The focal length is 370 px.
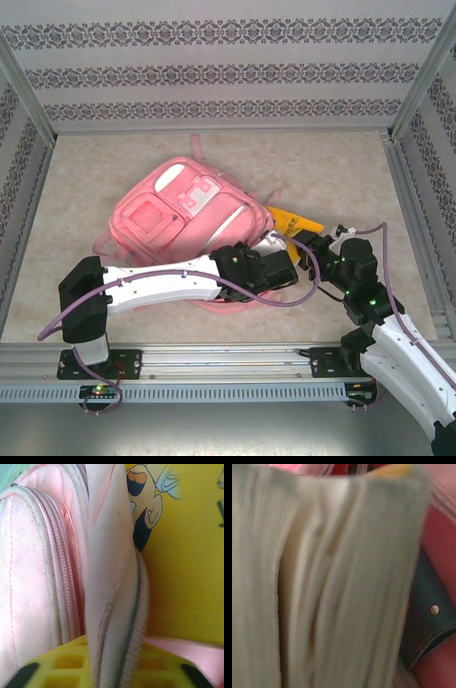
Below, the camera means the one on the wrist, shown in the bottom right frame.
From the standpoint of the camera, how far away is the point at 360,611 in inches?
2.27

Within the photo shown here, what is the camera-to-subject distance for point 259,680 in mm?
53

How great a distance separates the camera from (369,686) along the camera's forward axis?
61 millimetres

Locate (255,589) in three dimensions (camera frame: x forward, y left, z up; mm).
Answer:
(52, 13, -2)

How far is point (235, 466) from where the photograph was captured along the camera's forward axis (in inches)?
1.96

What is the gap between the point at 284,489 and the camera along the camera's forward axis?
0.170 ft

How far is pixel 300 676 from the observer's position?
0.181 feet

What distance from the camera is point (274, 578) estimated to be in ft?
0.174

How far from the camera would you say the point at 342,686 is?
0.190ft

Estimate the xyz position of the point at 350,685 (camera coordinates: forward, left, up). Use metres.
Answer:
(0.059, -0.001, -0.017)

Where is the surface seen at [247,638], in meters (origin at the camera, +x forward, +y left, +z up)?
(0.052, 0.014, -0.009)

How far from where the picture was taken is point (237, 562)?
0.165 ft
